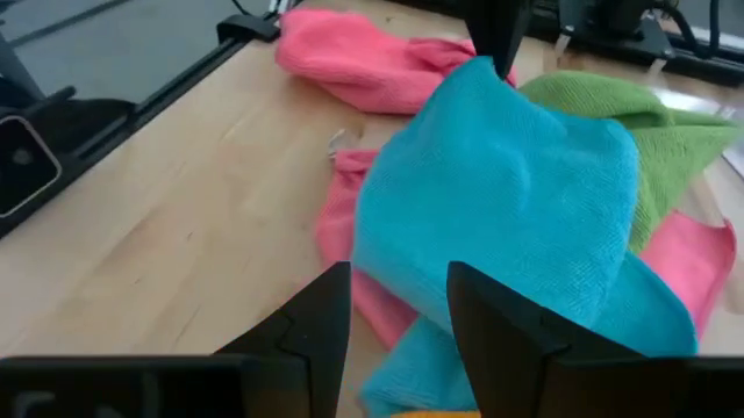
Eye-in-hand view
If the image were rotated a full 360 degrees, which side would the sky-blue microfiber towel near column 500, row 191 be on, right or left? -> Right.
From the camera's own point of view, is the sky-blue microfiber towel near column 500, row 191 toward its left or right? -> Right.
